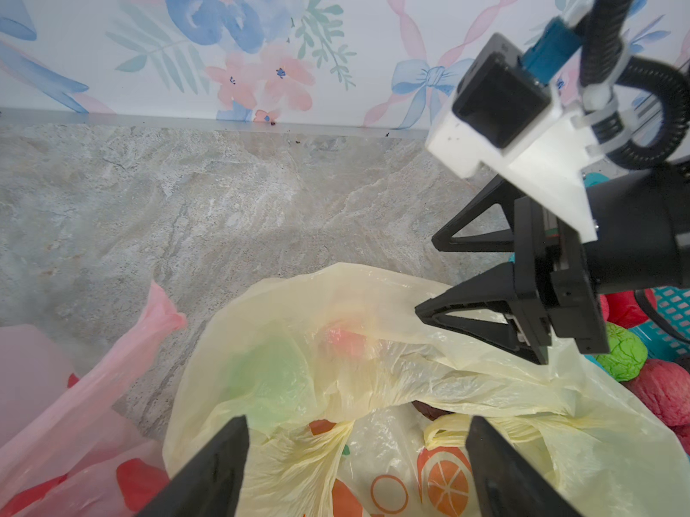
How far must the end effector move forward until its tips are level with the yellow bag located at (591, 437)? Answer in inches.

3.3 inches

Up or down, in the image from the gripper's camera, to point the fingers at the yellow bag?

down

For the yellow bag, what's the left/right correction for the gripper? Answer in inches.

7.2 inches to the right

